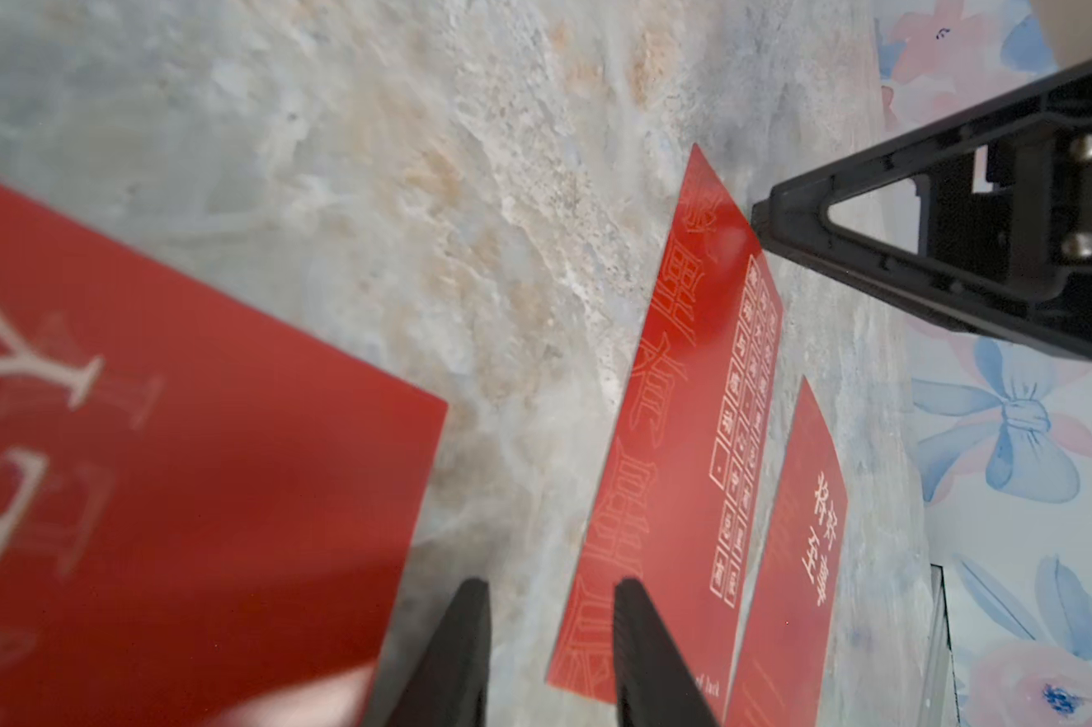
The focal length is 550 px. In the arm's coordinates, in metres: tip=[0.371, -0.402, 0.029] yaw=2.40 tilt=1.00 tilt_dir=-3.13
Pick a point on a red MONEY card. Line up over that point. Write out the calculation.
Red MONEY card: pixel (676, 491)
Spot straight below the gripper: (501, 581)
Gap right in the picture ≈ 0.067 m
Gap up in the picture ≈ 0.006 m
Picture right, in the arm's axes = (cos(yaw), sin(yaw)) = (cos(2.40), sin(2.40)) = (-0.737, 0.675)
Picture up, in the arm's axes = (-sin(yaw), cos(yaw)) = (-0.675, -0.737)
Move = gap right * picture right + gap up * picture up = 0.067 * (-0.737, 0.675) + 0.006 * (-0.675, -0.737) = (-0.053, 0.041) m
New position = tip + move = (0.371, -0.402) + (-0.053, 0.041) = (0.318, -0.361) m
Distance to move = sqrt((-0.053)^2 + 0.041^2) = 0.067 m
Lined up to begin with (within 0.02 m)? 0.067 >= 0.02, so no
